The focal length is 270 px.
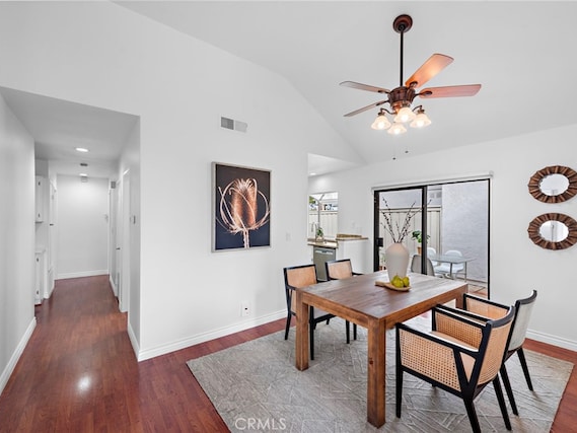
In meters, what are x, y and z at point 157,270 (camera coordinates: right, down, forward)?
(-1.27, 0.53, 2.72)

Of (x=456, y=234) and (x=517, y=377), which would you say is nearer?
(x=517, y=377)

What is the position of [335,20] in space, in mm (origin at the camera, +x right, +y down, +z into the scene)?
(441, -1818, 2492)

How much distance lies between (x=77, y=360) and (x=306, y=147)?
3.50 metres

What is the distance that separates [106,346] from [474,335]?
3.45 m

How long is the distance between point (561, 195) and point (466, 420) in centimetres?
252

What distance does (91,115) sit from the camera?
101 inches

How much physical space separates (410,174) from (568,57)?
214 cm

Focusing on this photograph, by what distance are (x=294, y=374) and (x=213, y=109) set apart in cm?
280

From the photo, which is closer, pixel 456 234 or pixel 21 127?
pixel 21 127

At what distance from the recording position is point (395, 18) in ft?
7.47

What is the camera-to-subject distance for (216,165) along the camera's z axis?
9.90 ft

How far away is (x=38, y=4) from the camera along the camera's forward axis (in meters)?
2.16

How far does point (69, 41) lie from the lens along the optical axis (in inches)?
89.9

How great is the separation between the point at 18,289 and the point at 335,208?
484 cm

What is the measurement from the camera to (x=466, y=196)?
4.73 meters

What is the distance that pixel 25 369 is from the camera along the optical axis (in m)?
2.51

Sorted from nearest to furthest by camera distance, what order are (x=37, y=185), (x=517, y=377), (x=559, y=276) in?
(x=517, y=377)
(x=559, y=276)
(x=37, y=185)

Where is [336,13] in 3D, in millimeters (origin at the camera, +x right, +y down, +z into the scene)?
(437, -1830, 2420)

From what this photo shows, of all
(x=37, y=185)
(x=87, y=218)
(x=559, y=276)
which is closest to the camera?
(x=559, y=276)

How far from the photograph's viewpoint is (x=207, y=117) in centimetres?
301

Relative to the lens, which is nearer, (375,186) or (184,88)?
(184,88)

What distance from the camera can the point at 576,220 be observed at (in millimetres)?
2668
